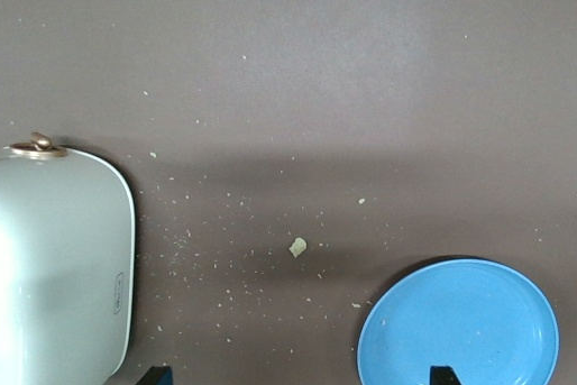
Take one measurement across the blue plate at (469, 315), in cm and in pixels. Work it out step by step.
Physical span ≈ 19.7 cm
Opposite edges: (358, 365), (556, 323)
Span in the image = sqrt((556 - 358)^2 + (365 - 323)^2) = 202 px
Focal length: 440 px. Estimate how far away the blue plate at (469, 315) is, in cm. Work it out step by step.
Depth = focal length * physical span / span in the image = 440 * 19.7 / 202 = 42.9 cm
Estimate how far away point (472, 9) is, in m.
0.371
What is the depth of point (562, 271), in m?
0.431
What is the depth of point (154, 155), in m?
0.396
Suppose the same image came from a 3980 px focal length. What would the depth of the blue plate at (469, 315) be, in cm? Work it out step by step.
Depth = focal length * physical span / span in the image = 3980 * 19.7 / 202 = 388.1 cm
